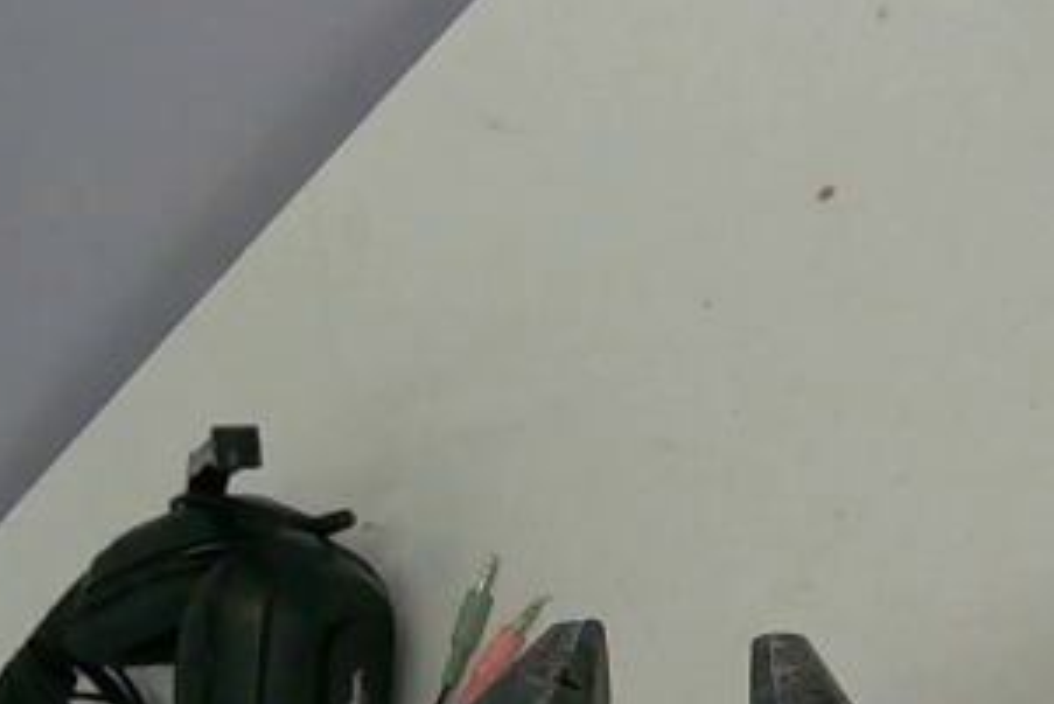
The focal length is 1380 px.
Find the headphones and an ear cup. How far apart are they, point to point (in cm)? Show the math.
Headphones: pixel (232, 590), depth ≈ 43.4 cm
Ear cup: pixel (285, 653), depth ≈ 42.9 cm
Difference across the image ≈ 2.7 cm
Depth difference = 43.4 − 42.9 = 0.5 cm
Total distance = √(difference across the image² + depth difference²) = √(2.7² + 0.5²) = 2.7 cm
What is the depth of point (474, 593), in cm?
47.6
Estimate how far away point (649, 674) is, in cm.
43.8
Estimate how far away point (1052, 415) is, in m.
0.41
